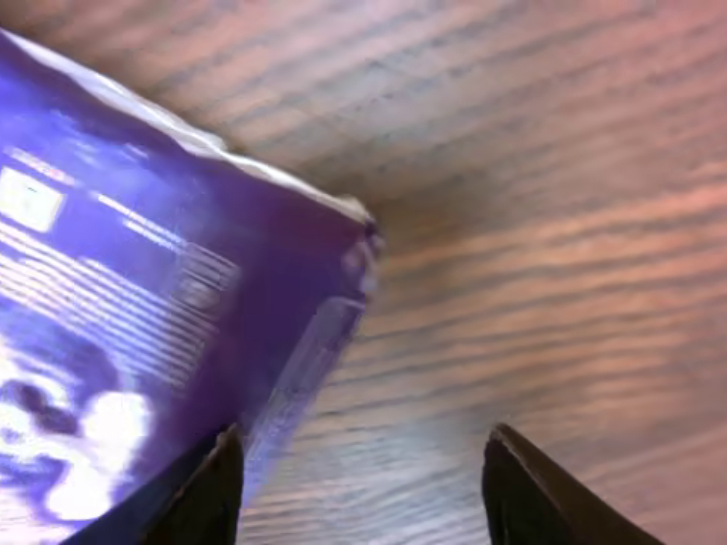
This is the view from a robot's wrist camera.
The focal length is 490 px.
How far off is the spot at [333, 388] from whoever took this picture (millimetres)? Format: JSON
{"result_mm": 155}

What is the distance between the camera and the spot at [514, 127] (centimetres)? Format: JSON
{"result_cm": 13.8}

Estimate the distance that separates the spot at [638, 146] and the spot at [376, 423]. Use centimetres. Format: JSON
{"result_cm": 11.3}

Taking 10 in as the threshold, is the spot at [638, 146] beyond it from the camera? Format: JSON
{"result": false}

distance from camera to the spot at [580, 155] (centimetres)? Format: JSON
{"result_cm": 13.9}

